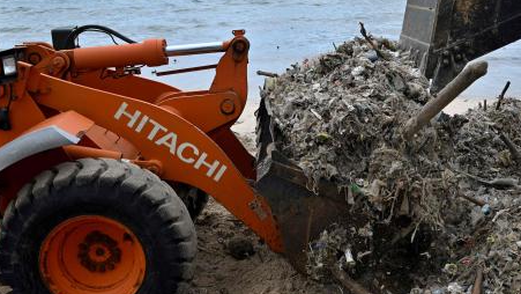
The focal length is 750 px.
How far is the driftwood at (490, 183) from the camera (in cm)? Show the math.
Edge pixels: (469, 179), (520, 185)
Physical size ≈ 33.8 cm
Size in the image = sqrt((520 - 469)^2 + (185 - 179)^2) = 51 px
Distance from the camera = focal length * physical size / size in the image = 750 * 33.8 / 51 = 497.1 cm
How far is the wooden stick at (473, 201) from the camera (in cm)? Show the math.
Edge pixels: (460, 194), (484, 205)
Physical size ≈ 16.6 cm
Size in the image = sqrt((484 - 460)^2 + (205 - 194)^2) = 26 px
Distance from the camera = focal length * physical size / size in the image = 750 * 16.6 / 26 = 478.8 cm
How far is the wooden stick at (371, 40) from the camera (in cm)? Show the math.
Edge pixels: (358, 22), (382, 58)
Physical size ≈ 29.4 cm
Size in the image = sqrt((382 - 358)^2 + (58 - 22)^2) = 43 px
Distance from the camera = focal length * physical size / size in the image = 750 * 29.4 / 43 = 512.8 cm
